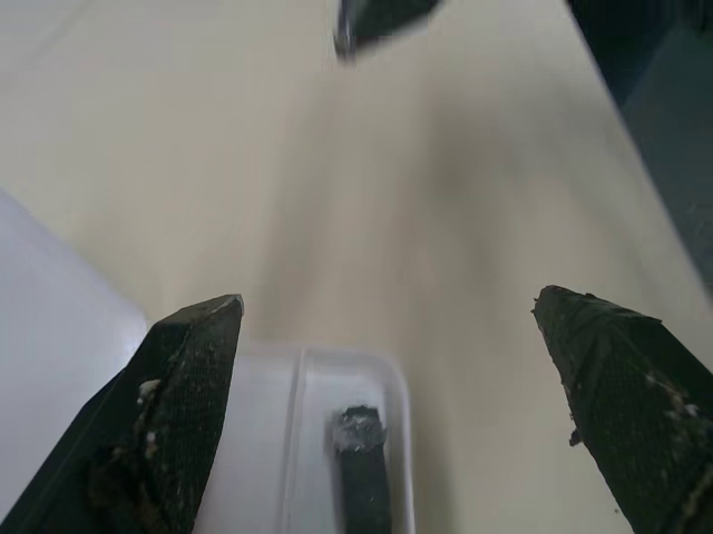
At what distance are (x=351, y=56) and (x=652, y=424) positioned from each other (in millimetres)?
86

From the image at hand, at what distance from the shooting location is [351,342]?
0.622ft

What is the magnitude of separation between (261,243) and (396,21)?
0.460ft

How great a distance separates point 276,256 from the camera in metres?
0.215

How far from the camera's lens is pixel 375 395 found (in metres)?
0.176

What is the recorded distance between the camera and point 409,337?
192mm

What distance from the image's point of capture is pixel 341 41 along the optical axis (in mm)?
91

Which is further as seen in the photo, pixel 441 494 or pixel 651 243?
pixel 651 243

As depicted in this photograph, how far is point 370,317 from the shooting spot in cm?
19.8

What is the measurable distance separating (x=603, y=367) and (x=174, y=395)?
0.071 metres

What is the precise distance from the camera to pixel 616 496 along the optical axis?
0.240ft

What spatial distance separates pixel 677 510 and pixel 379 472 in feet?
0.332

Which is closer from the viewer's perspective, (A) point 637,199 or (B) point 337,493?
(B) point 337,493

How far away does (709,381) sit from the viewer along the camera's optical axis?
62mm

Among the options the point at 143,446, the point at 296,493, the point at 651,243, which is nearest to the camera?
the point at 143,446

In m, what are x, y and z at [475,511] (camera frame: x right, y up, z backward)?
(0.041, -0.085, -0.151)

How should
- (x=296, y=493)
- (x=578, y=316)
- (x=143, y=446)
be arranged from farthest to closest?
(x=296, y=493) > (x=578, y=316) > (x=143, y=446)

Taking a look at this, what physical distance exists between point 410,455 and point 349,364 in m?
0.043

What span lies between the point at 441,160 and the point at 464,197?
0.032 metres

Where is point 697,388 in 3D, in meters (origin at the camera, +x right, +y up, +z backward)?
(0.048, -0.017, -0.061)

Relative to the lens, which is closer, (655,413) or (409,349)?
(655,413)

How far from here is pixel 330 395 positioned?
174 millimetres

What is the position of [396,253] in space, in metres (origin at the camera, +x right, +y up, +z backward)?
(0.020, 0.007, -0.223)
